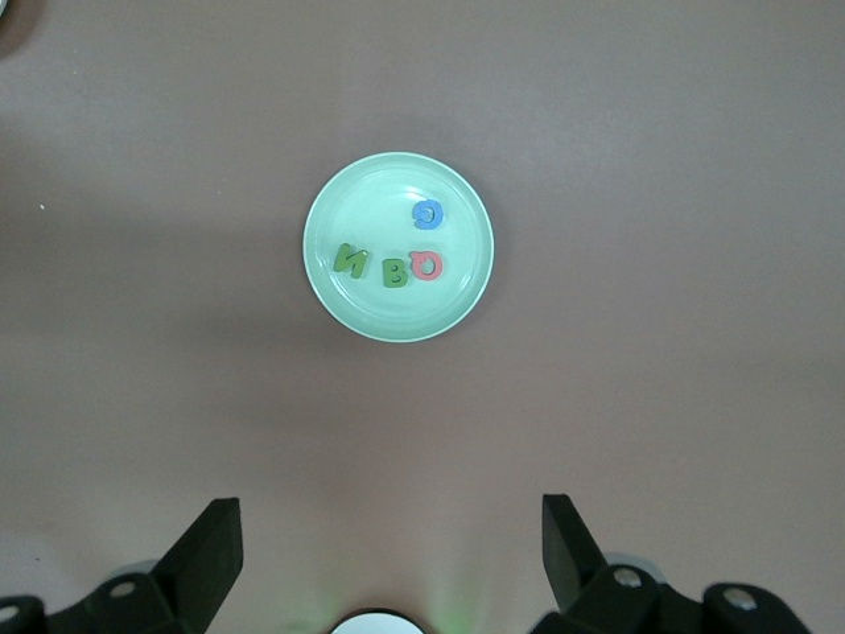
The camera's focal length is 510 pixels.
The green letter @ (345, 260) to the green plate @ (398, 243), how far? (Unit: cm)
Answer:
6.0 cm
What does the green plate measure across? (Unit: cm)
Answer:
19.7 cm
